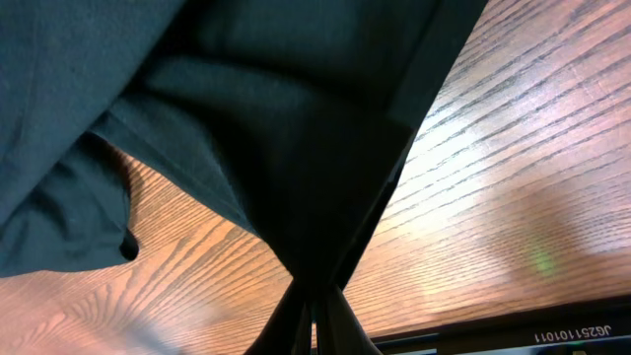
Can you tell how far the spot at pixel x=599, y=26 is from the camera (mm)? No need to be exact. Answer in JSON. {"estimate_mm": 127}
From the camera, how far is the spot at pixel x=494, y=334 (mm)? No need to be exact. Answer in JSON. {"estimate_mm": 245}
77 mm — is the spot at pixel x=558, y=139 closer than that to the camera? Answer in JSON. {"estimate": false}
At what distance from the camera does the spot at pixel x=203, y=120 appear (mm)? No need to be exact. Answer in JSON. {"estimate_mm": 179}
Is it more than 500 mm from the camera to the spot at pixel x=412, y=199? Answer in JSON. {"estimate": false}
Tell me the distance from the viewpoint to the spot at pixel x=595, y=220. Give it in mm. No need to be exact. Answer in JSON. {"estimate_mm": 184}
